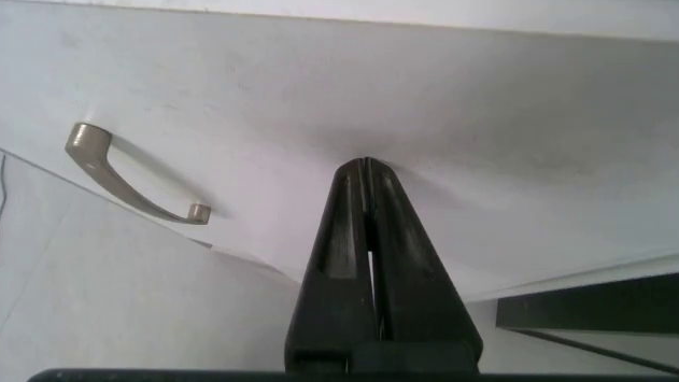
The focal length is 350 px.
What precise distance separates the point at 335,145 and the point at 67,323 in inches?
47.32

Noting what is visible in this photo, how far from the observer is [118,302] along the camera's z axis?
987 mm

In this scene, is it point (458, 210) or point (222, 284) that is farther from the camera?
point (222, 284)

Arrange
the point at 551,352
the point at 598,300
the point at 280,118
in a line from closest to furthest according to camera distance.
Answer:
the point at 280,118 < the point at 598,300 < the point at 551,352

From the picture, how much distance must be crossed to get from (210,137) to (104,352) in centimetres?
107.2

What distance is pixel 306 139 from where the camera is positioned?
159 millimetres

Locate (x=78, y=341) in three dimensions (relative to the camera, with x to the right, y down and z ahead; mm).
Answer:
(-731, 422, 969)

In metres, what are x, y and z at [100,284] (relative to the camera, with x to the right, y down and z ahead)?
(-0.695, 0.272, 1.009)

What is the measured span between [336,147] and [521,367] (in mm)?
936

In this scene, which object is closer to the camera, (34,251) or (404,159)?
(404,159)

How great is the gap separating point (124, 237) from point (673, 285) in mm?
1222

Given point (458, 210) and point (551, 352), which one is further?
point (551, 352)

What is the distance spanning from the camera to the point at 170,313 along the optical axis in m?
0.962

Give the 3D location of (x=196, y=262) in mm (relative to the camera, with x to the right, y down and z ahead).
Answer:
(-413, 204, 1005)

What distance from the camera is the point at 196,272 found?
99.4 centimetres

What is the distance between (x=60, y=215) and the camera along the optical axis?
110.3cm

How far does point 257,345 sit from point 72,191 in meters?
0.767

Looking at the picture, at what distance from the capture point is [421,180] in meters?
0.164

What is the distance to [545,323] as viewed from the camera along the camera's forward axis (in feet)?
2.081

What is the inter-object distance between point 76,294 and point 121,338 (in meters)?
0.198

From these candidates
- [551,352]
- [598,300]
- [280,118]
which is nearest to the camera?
[280,118]

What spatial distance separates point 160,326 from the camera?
956mm

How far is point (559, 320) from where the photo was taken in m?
0.591
